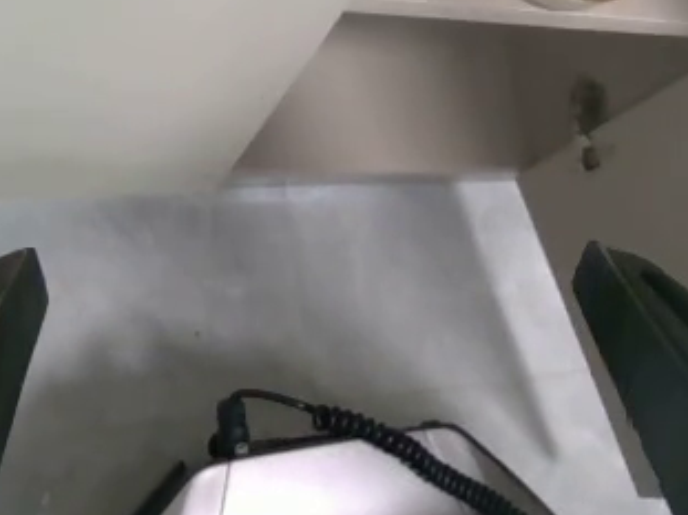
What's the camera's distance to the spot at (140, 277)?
Somewhere near 0.784 m.
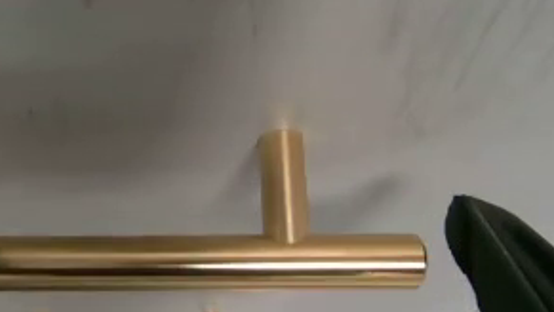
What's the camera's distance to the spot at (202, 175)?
Somewhere near 0.161 m.
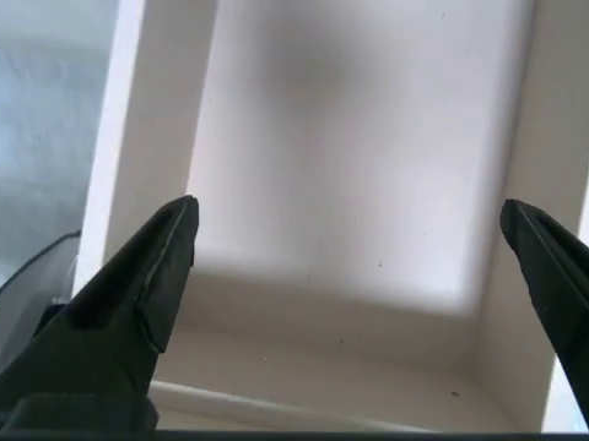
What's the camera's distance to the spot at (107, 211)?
Somewhere near 0.306 m.
